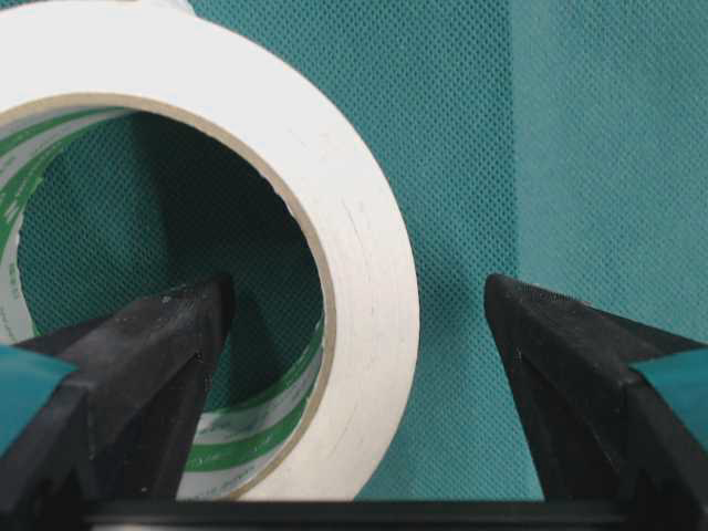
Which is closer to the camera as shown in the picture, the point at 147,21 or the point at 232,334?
the point at 147,21

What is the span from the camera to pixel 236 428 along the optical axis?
156 millimetres

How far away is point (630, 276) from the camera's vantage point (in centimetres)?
17.0

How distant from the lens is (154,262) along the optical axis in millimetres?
164

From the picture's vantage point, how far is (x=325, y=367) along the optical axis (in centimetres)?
12.1

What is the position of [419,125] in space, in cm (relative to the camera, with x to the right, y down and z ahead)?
(1.8, -3.1, 16.2)

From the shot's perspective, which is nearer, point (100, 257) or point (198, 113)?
point (198, 113)

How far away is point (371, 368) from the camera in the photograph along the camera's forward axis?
121 mm

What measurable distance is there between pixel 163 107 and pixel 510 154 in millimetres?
87

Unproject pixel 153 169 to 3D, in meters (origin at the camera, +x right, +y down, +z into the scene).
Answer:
(-0.043, -0.021, 0.160)

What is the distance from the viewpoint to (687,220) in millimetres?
169

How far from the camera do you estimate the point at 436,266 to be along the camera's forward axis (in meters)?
0.168

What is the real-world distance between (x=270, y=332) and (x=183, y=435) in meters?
0.040

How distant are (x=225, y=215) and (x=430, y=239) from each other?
0.159 feet

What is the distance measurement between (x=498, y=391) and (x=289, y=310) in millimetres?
55

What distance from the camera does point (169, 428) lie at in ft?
0.413

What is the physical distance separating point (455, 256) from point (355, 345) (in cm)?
5.7

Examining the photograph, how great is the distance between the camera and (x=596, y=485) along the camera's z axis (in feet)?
0.367

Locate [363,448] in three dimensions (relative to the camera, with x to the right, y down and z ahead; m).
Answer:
(0.004, 0.033, 0.124)

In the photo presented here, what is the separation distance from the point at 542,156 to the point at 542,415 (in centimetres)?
6.6

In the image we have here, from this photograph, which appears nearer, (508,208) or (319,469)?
(319,469)
